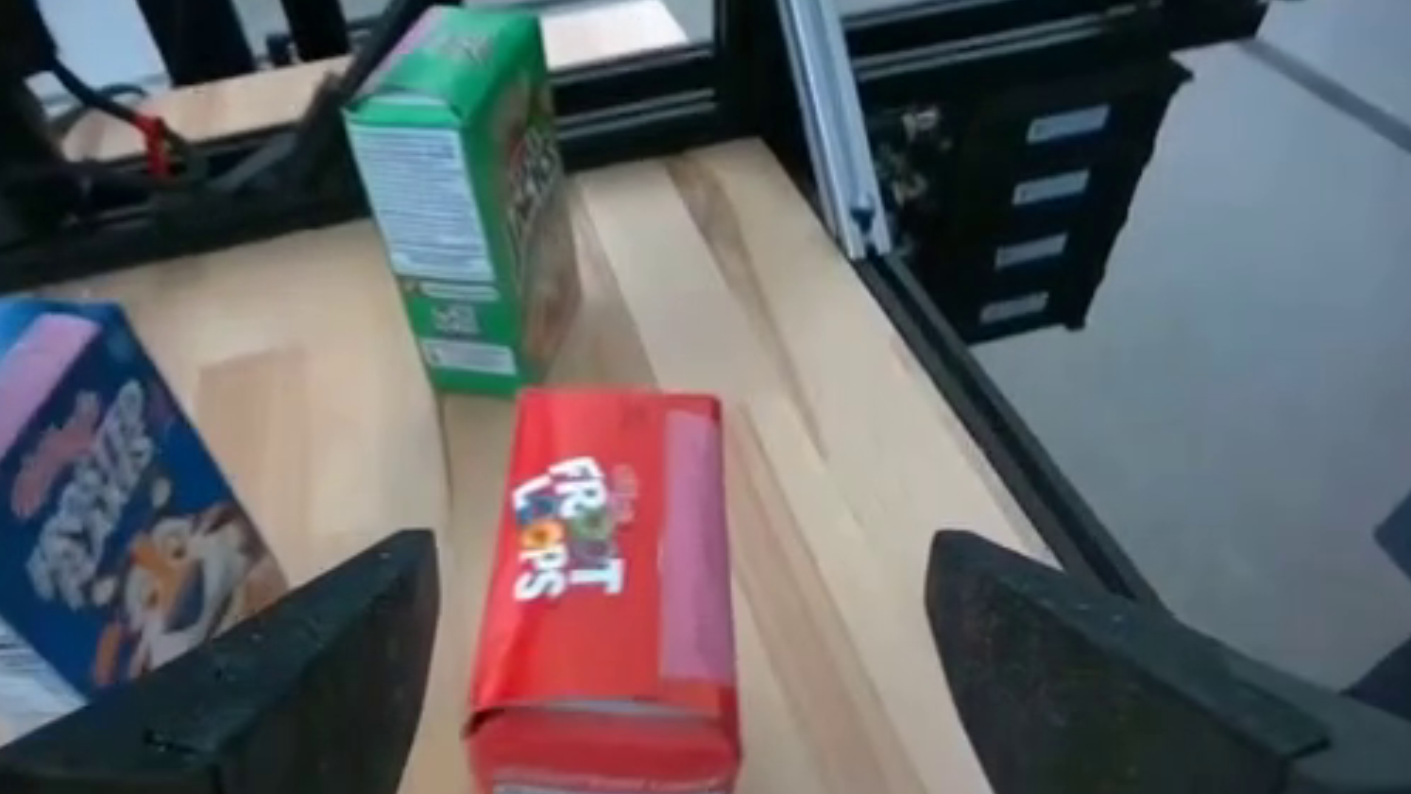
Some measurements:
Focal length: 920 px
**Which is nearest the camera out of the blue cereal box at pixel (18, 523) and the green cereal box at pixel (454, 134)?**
blue cereal box

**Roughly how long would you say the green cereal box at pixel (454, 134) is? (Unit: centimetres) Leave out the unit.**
13.4

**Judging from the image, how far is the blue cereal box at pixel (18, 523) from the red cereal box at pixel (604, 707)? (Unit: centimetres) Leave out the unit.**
13.7

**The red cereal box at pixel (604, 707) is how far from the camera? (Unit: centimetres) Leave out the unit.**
13.4

